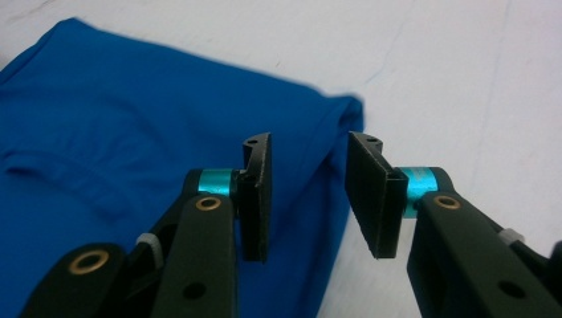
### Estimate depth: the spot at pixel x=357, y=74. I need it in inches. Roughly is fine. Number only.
8

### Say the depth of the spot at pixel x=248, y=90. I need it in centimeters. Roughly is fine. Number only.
21

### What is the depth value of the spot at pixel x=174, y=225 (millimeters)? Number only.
70

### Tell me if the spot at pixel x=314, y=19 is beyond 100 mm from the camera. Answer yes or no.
yes

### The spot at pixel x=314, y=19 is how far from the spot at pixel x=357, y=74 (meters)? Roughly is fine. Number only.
0.08

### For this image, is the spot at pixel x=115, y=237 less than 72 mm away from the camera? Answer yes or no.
no

